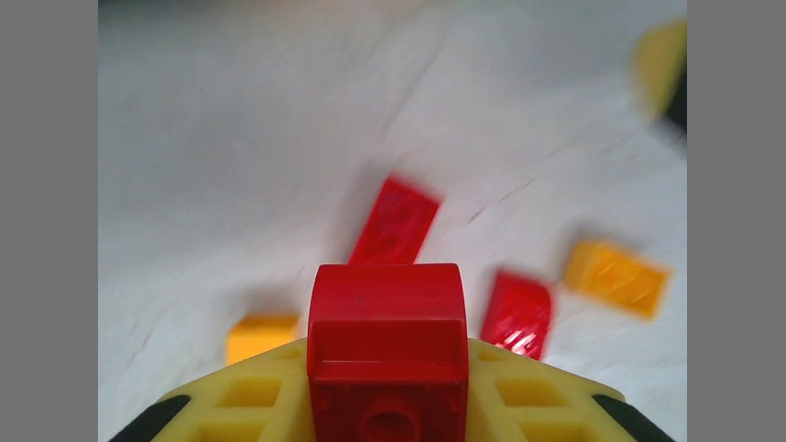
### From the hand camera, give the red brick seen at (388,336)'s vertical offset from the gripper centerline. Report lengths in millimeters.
up 22 millimeters

